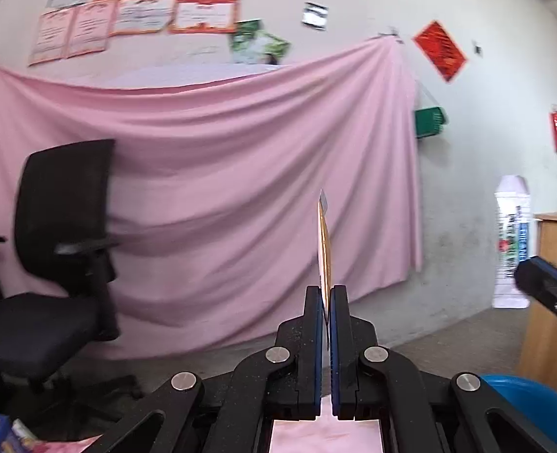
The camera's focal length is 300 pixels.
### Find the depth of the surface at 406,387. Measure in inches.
2.4in

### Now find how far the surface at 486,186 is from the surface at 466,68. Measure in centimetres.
72.9cm

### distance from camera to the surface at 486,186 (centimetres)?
143.5cm

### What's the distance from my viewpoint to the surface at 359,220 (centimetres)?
113.1cm

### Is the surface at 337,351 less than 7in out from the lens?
yes

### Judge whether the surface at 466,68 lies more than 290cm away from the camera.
no

